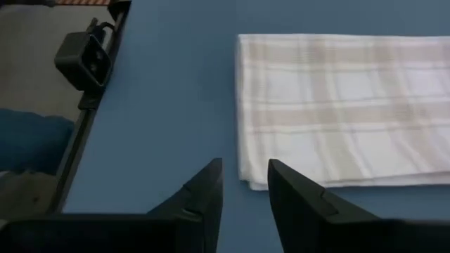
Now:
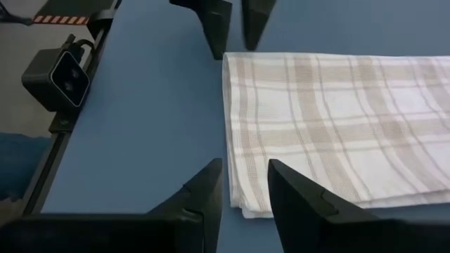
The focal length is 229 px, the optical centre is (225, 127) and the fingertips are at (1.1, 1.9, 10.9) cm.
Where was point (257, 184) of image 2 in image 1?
[264, 160]
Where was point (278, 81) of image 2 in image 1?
[290, 63]
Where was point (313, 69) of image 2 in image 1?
[327, 50]
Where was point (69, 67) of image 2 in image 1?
[94, 49]
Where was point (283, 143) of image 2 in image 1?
[291, 122]
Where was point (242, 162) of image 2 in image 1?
[251, 140]
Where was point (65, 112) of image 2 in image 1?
[91, 92]
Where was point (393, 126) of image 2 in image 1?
[404, 108]
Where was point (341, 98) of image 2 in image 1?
[353, 80]
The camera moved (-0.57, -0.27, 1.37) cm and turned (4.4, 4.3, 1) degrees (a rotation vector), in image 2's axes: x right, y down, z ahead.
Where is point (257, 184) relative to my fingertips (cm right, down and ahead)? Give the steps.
Same point in image 1: (264, 160)
Lens distortion: small
Corrected for the turn = (264, 160) rotated by (-4.4, -4.3, -1) degrees = (248, 177)
Shift in x = 248 - 257 = -9 px, too small to triangulate
Depth ≈ 19.0 cm
Right of the camera = (x - centre x) * depth / focal length = (257 - 225) * 19.0 / 229 = 2.7 cm
Down from the camera = (y - centre y) * depth / focal length = (184 - 127) * 19.0 / 229 = 4.7 cm
Offset = (right, down, depth) - fingertips = (2.7, 4.7, 19.0) - (1.1, 1.9, 10.9) = (1.6, 2.8, 8.1) cm
Between the fingers? no
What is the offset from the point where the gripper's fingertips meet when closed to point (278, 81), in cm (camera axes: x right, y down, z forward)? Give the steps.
Same point in image 1: (290, 63)
Lens distortion: small
Corrected for the turn = (290, 63) rotated by (-4.4, -4.3, -1) degrees = (270, 82)
Shift in x = 270 - 278 = -8 px, too small to triangulate
Depth ≈ 24.4 cm
Right of the camera = (x - centre x) * depth / focal length = (278 - 225) * 24.4 / 229 = 5.6 cm
Down from the camera = (y - centre y) * depth / focal length = (81 - 127) * 24.4 / 229 = -4.9 cm
Offset = (right, down, depth) - fingertips = (5.6, -4.9, 24.4) - (1.1, 1.9, 10.9) = (4.5, -6.8, 13.5) cm
Between the fingers? no
